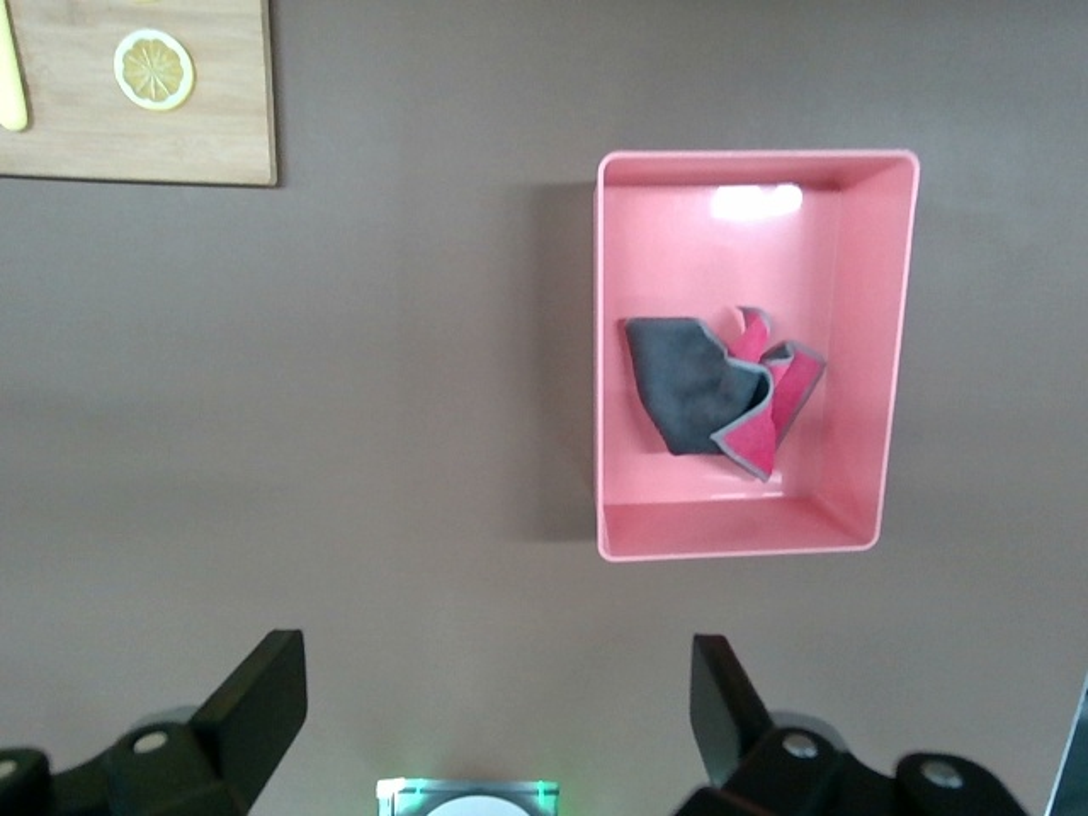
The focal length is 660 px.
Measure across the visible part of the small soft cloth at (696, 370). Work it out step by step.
Real span ≈ 17.5 cm
Endpoints: (628, 336), (793, 420)
Span in the image = √((793 - 628)² + (420 - 336)²) = 185 px
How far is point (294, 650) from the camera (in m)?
0.14
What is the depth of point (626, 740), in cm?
70.3
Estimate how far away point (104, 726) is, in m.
0.66
